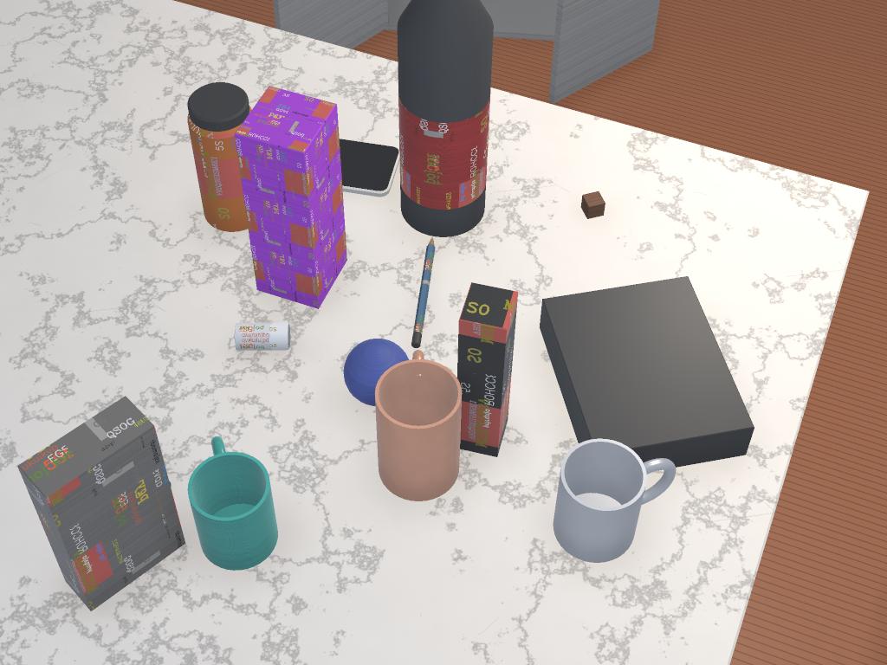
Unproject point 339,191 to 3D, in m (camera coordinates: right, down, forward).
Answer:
(-0.098, -0.133, 1.278)

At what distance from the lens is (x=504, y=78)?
2533 mm

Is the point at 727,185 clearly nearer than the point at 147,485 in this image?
No

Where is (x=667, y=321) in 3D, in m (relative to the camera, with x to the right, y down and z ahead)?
(0.208, -0.010, 1.257)

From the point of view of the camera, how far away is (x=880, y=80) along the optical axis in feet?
8.332

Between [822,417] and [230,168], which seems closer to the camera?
[230,168]

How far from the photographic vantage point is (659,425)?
118.1cm

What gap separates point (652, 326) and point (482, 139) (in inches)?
9.64

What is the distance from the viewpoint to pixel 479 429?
3.888 feet

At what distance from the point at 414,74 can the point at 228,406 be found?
13.75 inches

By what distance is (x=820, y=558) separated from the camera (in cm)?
188.6

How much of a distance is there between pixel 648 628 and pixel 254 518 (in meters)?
0.334

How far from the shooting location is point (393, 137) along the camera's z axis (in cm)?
147.8

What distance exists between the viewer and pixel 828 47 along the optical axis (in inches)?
102.43

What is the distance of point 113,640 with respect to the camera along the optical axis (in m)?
1.094

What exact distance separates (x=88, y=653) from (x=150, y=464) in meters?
0.172

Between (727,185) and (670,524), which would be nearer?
(670,524)
